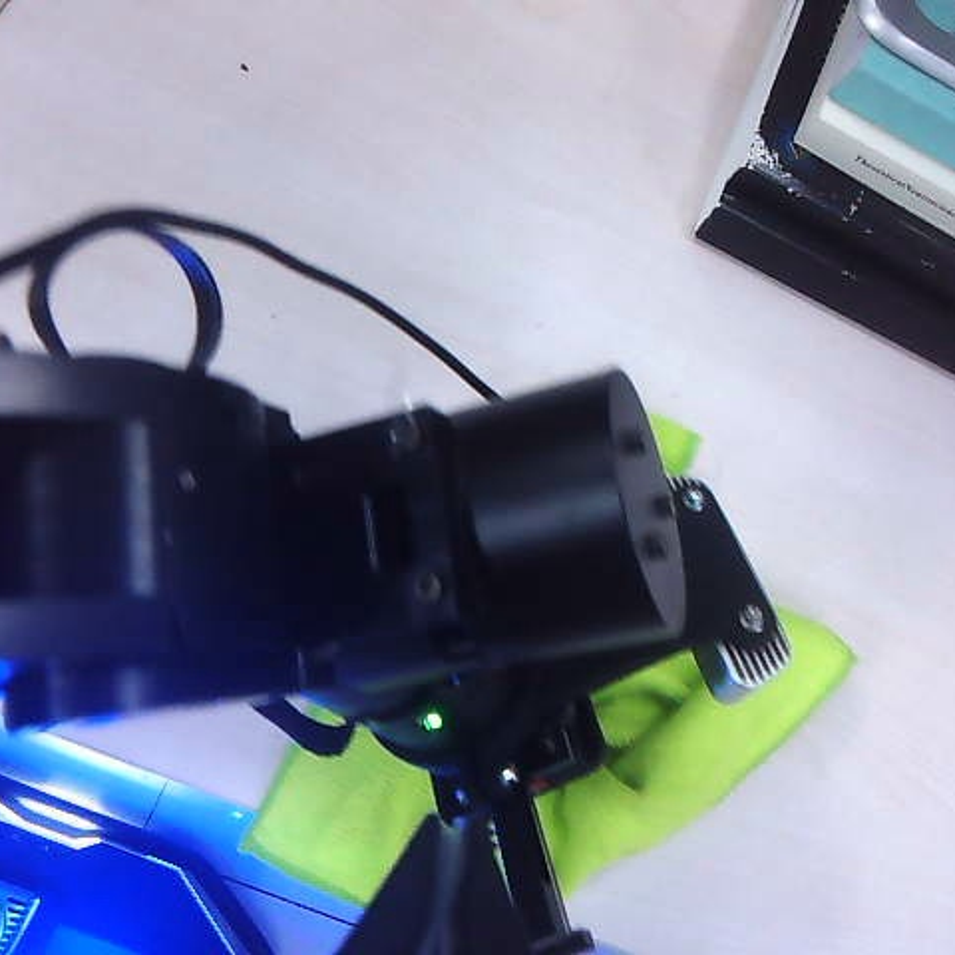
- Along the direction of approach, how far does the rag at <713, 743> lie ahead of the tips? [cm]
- 18.2 centimetres along the approach axis.
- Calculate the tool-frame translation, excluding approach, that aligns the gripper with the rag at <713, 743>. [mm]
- The gripper should go 74 millimetres to the right and 187 millimetres down.
